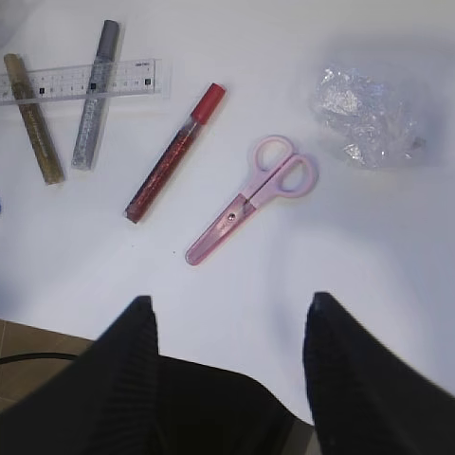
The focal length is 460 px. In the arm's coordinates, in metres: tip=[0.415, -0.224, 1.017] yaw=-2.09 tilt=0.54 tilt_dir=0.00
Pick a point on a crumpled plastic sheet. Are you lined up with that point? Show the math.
Crumpled plastic sheet: pixel (366, 116)
Going straight down, the gripper lands at: (311, 254)
Offset right in the picture ≈ 0.039 m
Offset up in the picture ≈ 0.095 m
Picture right, in the arm's axes = (cos(yaw), sin(yaw)) = (cos(-2.09), sin(-2.09)) = (-0.496, -0.868)
Picture up, in the arm's axes = (-sin(yaw), cos(yaw)) = (0.868, -0.496)
Move = offset right · picture right + offset up · picture up = 0.039 · (-0.496, -0.868) + 0.095 · (0.868, -0.496) = (0.063, -0.081) m
Goal = tip + move = (0.415, -0.224) + (0.063, -0.081) = (0.478, -0.305) m
Length of the move = √(0.063² + (-0.081)²) = 0.103 m
Lined up (within 0.02 m)? 0.103 ≥ 0.02, so no
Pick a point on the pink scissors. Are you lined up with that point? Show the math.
Pink scissors: pixel (255, 193)
Going straight down, the gripper lands at: (311, 254)
Offset right in the picture ≈ -0.042 m
Offset up in the picture ≈ 0.046 m
Picture right, in the arm's axes = (cos(yaw), sin(yaw)) = (cos(-2.09), sin(-2.09)) = (-0.496, -0.868)
Picture up, in the arm's axes = (-sin(yaw), cos(yaw)) = (0.868, -0.496)
Move = offset right · picture right + offset up · picture up = -0.042 · (-0.496, -0.868) + 0.046 · (0.868, -0.496) = (0.061, 0.014) m
Goal = tip + move = (0.415, -0.224) + (0.061, 0.014) = (0.476, -0.210) m
Length of the move = √(0.061² + 0.014²) = 0.063 m
Lined up (within 0.02 m)? 0.063 ≥ 0.02, so no
